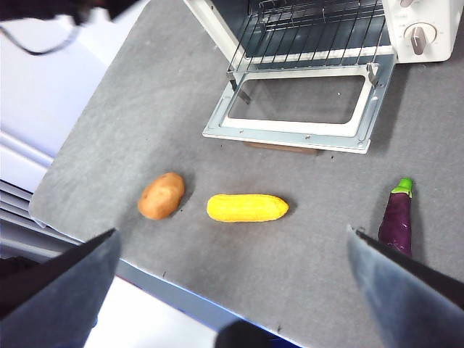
After the wrist spins the camera 180 degrees about its viewing axis, where does the purple eggplant appear, left or right?
Answer: Left
If I poke the left side of the yellow corn cob, as seen in the image, does it move closer to the purple eggplant?
Answer: Yes
